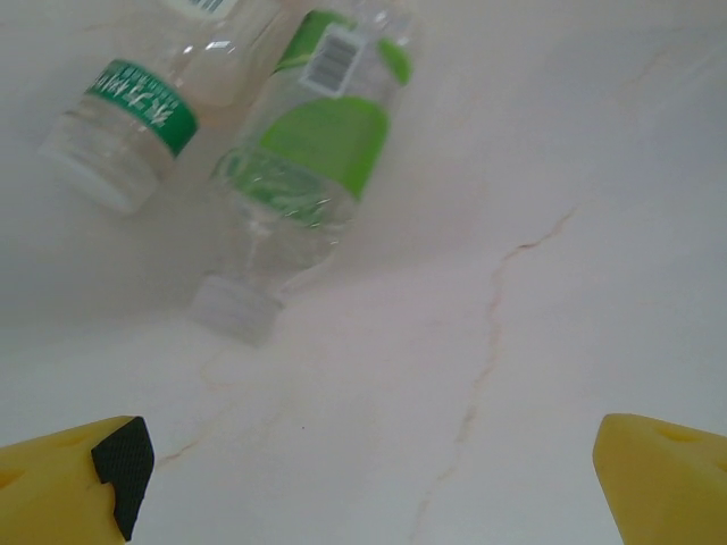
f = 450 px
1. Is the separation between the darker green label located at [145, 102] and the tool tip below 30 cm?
yes
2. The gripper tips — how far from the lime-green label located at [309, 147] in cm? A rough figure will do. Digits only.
11
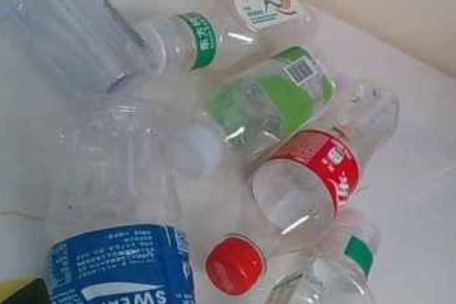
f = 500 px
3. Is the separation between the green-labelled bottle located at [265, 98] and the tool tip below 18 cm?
no
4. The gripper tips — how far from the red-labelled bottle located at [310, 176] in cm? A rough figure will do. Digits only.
23
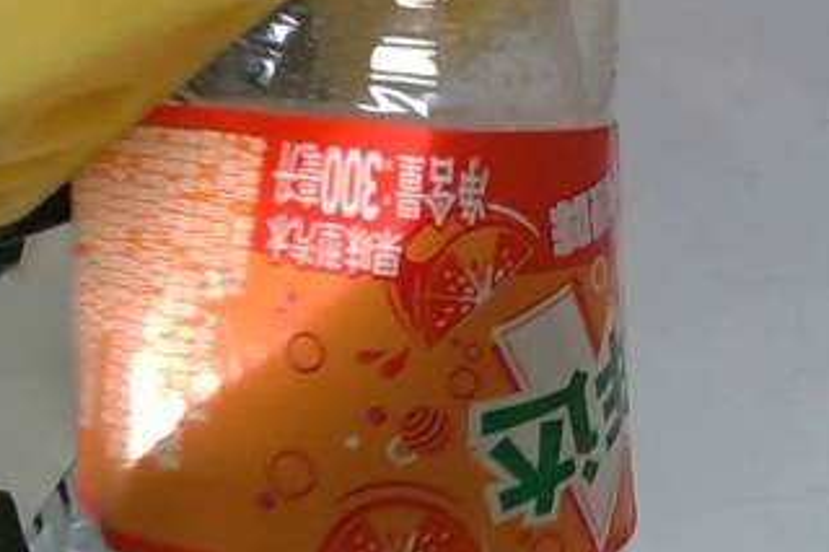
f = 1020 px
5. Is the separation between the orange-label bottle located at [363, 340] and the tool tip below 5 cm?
yes
